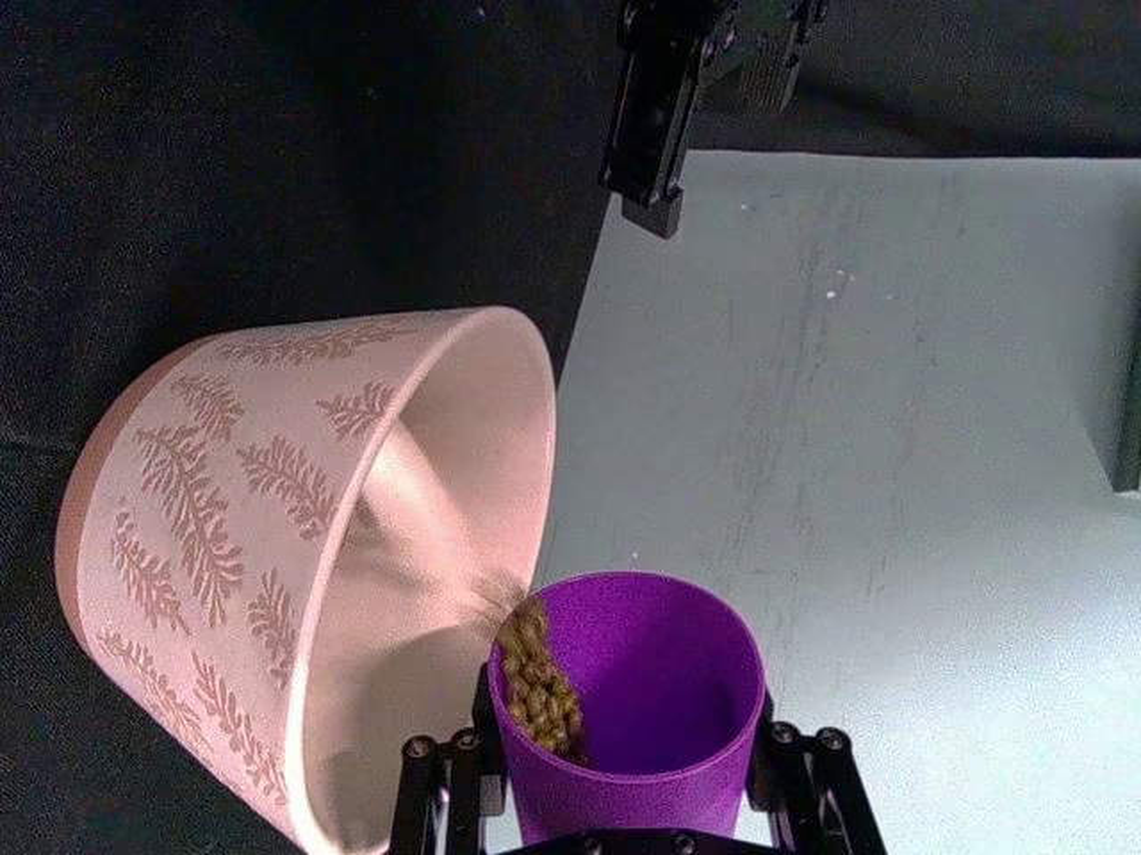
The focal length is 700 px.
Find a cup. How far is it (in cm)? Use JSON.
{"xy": [642, 702], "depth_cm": 16.7}
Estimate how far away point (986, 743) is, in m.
0.651
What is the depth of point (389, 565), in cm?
23.6
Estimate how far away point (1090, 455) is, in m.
0.681
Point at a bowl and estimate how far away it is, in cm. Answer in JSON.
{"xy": [270, 517], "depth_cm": 12.4}
